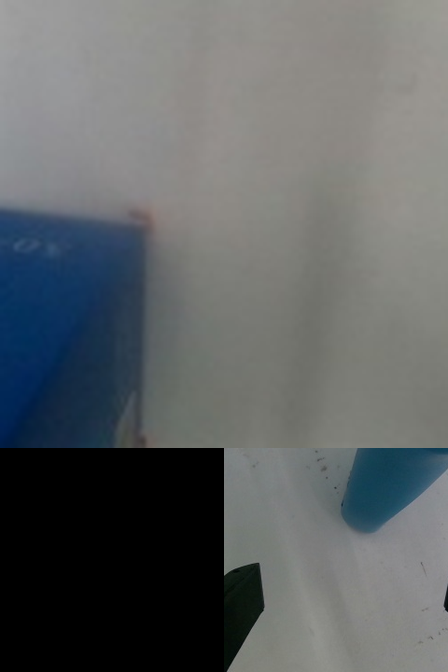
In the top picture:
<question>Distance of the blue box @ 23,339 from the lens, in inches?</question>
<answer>Looks like 8.1 in.</answer>
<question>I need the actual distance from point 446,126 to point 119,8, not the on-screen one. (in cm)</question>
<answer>Somewhere around 11.3 cm.</answer>
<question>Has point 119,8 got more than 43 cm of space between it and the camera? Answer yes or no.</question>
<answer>no</answer>
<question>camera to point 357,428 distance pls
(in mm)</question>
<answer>That's 296 mm.</answer>
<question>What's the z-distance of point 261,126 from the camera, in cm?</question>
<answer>I'd say 25.7 cm.</answer>
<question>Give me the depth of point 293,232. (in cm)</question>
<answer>Roughly 27.0 cm.</answer>
